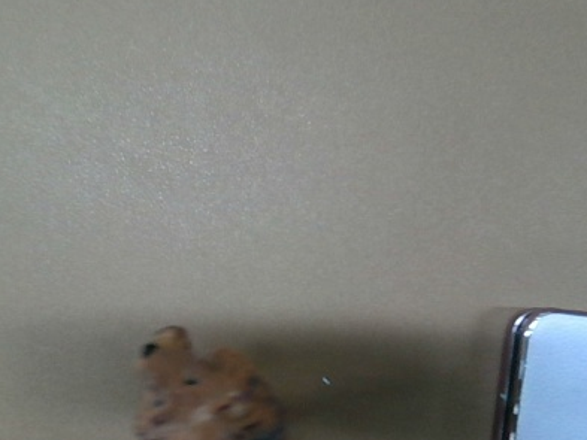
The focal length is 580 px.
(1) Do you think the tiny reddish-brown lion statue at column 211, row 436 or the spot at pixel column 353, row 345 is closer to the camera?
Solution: The tiny reddish-brown lion statue at column 211, row 436
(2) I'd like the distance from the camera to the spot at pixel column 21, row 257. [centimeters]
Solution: About 18.1 centimeters
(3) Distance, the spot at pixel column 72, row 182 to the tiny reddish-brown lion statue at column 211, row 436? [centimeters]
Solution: About 10.2 centimeters
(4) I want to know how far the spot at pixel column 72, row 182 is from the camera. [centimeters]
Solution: About 18.3 centimeters
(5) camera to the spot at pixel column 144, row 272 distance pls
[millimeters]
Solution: About 182 millimeters
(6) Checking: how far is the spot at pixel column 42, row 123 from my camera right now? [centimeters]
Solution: About 18.4 centimeters
